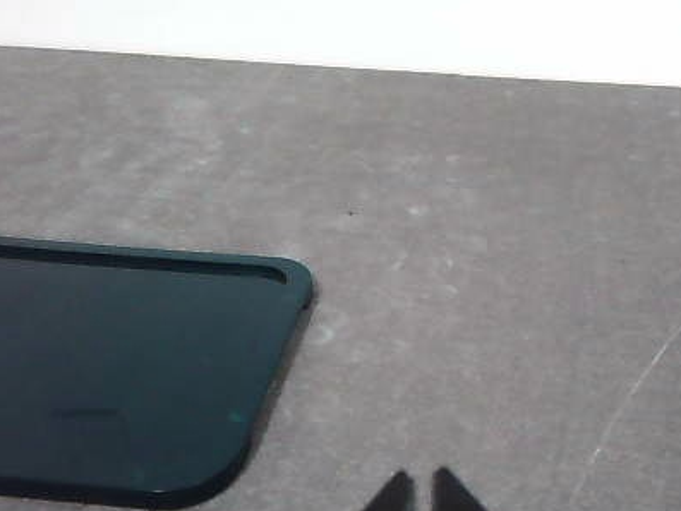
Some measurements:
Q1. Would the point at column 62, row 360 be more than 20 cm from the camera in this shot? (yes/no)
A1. yes

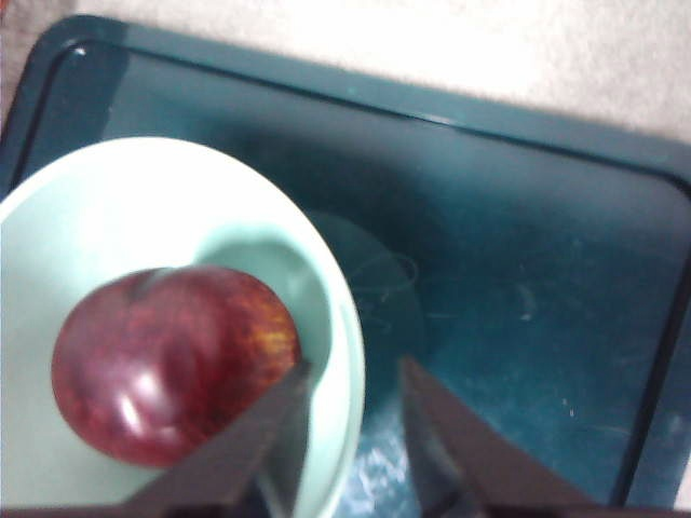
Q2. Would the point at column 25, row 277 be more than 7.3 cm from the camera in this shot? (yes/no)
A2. yes

